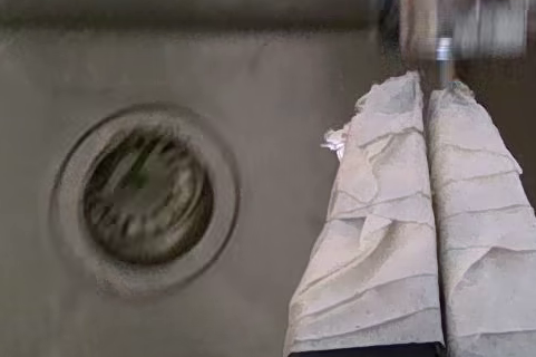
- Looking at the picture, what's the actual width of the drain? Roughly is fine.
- 11 cm
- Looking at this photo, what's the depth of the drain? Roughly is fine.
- 46 cm
